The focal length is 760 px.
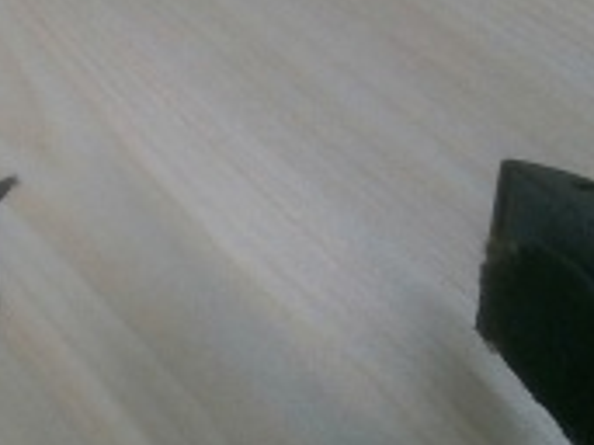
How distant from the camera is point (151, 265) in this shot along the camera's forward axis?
13.0 cm

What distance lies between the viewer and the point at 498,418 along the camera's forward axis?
0.121 meters

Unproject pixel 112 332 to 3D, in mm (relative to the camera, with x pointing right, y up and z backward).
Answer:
(-31, -18, -125)

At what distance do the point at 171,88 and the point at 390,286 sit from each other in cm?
5.6

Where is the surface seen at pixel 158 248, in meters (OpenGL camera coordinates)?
(-0.024, -0.005, -0.131)

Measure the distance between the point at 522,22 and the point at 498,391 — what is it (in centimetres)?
7.1

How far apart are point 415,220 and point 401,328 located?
19mm

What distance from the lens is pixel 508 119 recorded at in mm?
142

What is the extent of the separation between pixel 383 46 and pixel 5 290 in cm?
8.4

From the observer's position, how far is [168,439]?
0.118 meters

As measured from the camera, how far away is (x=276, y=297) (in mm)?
128

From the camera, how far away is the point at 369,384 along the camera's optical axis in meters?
0.123

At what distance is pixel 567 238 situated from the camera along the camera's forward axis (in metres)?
0.084

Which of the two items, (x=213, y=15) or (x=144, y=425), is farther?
(x=213, y=15)

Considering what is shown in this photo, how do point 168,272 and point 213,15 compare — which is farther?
point 213,15

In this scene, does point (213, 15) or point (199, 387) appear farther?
point (213, 15)

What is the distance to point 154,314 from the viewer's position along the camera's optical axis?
0.414 feet

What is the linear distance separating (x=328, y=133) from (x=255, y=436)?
5.5cm

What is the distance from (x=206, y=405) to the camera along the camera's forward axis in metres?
0.120

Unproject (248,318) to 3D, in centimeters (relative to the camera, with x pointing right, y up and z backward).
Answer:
(-0.8, -1.6, -12.6)

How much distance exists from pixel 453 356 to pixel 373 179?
1.28 inches
